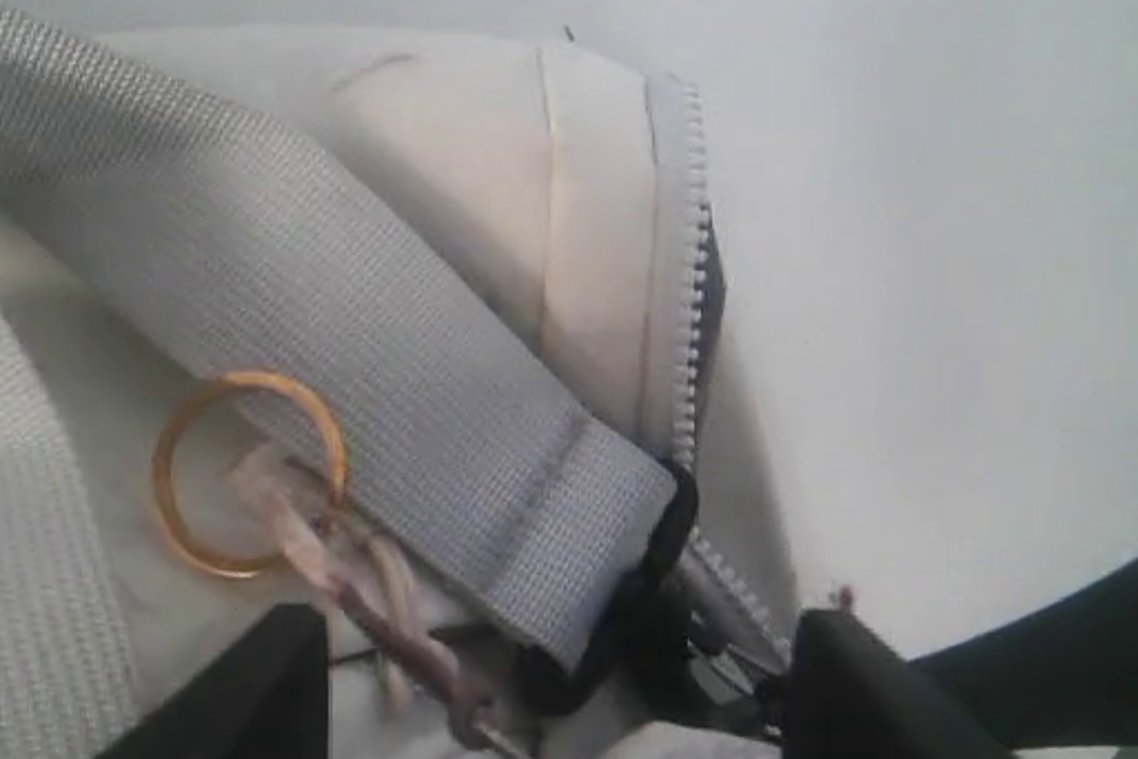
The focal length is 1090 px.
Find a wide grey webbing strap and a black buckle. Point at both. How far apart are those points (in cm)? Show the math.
Wide grey webbing strap: at (214, 223), depth ~ 16.8 cm
Black buckle: at (633, 620), depth ~ 21.5 cm
Offset in the image plane ~ 9.8 cm
Depth offset = 21.5 - 16.8 = 4.7 cm
Total distance = sqrt(offset in the image plane**2 + depth offset**2) = sqrt(9.8**2 + 4.7**2) = 10.9 cm
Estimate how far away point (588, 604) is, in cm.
20.7
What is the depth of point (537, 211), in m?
0.188
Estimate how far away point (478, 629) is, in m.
0.207
